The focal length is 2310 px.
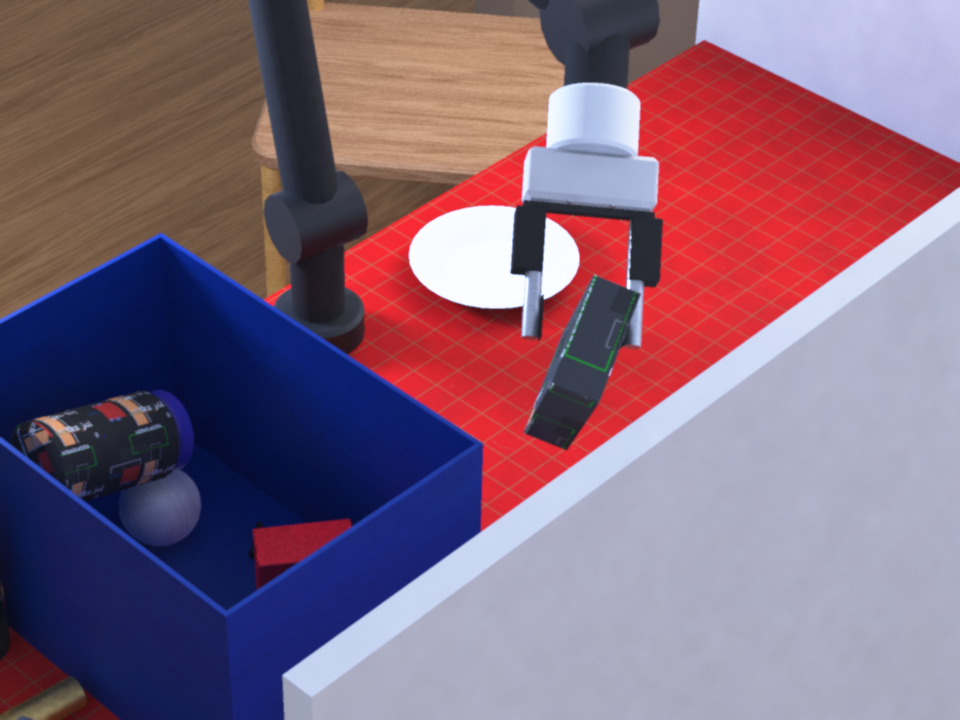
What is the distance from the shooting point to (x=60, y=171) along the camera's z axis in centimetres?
395.2

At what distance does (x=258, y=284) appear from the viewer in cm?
372.0

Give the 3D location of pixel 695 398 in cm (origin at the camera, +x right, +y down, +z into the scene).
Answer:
(11.7, 2.1, 125.4)

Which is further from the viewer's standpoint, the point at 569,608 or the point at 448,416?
the point at 448,416

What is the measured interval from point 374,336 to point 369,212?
168.3 cm

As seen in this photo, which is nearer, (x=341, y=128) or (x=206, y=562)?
(x=206, y=562)

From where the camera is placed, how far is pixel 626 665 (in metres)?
1.323

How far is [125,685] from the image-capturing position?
70.65 inches

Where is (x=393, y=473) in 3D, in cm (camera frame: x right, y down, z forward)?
(-7.0, 9.2, 186.8)

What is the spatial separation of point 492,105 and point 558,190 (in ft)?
4.951

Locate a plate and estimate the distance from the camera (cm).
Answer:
[481,258], 230.5 cm

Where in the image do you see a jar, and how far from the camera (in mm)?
(110, 443), 1861 mm

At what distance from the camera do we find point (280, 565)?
6.097 feet

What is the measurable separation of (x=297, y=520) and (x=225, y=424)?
0.107 m

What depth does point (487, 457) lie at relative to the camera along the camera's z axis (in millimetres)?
2082

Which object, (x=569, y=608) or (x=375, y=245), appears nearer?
(x=569, y=608)

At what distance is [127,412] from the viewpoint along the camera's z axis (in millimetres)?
1887

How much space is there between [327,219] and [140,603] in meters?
0.506

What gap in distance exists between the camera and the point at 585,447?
2.095 meters
